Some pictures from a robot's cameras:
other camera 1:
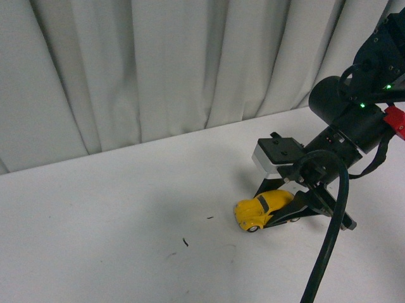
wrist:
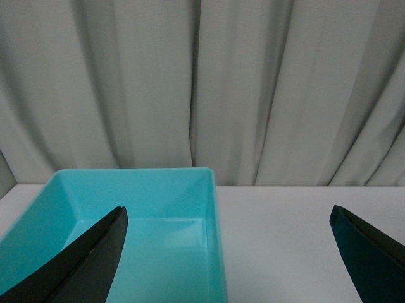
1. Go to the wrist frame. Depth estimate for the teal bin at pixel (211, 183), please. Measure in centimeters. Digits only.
36.2
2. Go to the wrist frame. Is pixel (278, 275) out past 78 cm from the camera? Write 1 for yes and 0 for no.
0
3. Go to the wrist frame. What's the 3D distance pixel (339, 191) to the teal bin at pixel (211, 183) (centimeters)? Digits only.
30.7
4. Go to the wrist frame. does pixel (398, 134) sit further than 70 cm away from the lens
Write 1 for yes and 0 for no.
0
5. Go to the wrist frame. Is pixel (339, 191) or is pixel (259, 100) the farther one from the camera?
pixel (339, 191)
